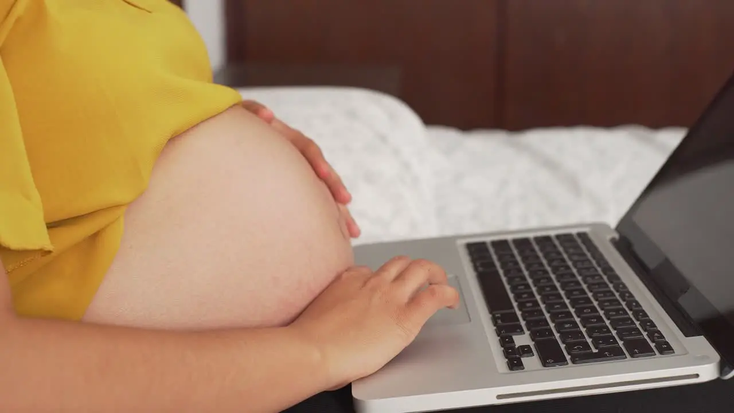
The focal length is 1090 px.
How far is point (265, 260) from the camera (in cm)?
73.2
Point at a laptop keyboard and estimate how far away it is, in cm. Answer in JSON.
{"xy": [561, 301], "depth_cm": 79.4}
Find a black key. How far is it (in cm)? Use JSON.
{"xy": [600, 355], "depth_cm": 69.8}
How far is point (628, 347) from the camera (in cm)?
70.6
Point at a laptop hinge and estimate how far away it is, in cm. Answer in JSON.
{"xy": [658, 289], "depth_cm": 80.0}
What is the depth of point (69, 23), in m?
0.686
